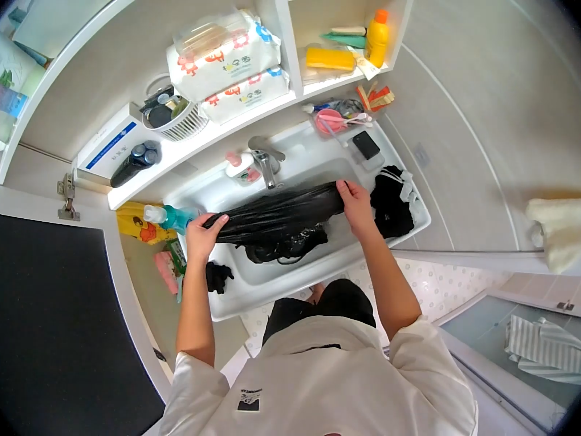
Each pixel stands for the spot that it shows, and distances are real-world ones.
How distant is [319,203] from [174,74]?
402 mm

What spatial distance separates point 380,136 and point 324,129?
209 millimetres

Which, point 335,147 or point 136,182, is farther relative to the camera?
point 335,147

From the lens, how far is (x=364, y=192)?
47.2 cm

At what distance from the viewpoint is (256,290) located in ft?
2.271

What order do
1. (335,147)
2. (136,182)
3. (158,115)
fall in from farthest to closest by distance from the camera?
(335,147) → (136,182) → (158,115)

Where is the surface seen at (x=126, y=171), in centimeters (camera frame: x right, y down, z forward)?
(-35.0, -9.9, 38.0)

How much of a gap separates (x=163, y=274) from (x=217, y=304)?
0.446 m

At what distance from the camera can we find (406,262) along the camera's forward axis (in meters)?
1.385

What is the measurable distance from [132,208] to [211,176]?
1.021 feet

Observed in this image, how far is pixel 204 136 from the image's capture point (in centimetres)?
40.2

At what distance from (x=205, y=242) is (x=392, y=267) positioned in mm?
410

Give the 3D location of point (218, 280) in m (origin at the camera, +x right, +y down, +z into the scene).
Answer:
(-0.234, 0.207, 0.690)

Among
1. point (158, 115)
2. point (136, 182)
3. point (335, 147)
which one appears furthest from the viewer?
point (335, 147)

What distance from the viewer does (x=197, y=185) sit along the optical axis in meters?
0.700

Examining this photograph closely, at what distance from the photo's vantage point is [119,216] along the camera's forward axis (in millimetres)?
615

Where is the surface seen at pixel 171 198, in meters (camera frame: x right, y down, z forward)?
(-0.416, -0.067, 0.710)

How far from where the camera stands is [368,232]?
43.0cm

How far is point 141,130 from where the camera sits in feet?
1.129

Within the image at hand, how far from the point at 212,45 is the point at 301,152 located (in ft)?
1.853

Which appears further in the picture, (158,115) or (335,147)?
(335,147)

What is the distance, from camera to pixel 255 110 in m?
0.390
